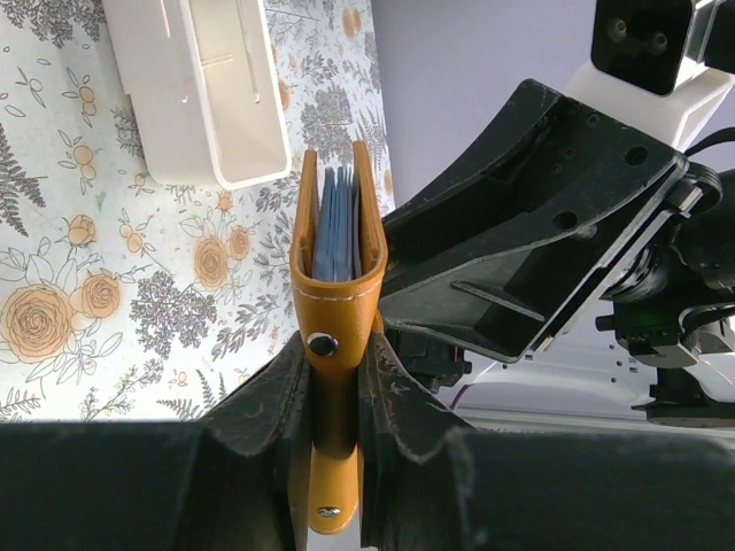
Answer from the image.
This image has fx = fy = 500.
Q1. distance from camera to pixel (347, 297)? (in mm) Tell me briefly.
A1. About 102mm.

Q2. distance from camera to pixel (76, 41)? (in mm) Tell me briefly.
A2. 276mm.

Q3. From where this photo was taken, how far away is pixel (70, 401)? (in mm) Answer in a sentence.
A3. I'd say 264mm.

Q4. Pixel (76, 41) to pixel (688, 122), how far? (in mm) Tell me briefly.
A4. Estimated: 312mm.

Q5. Is pixel (153, 161) in front of pixel (704, 406), as seen from the camera? (yes/no)
A5. yes

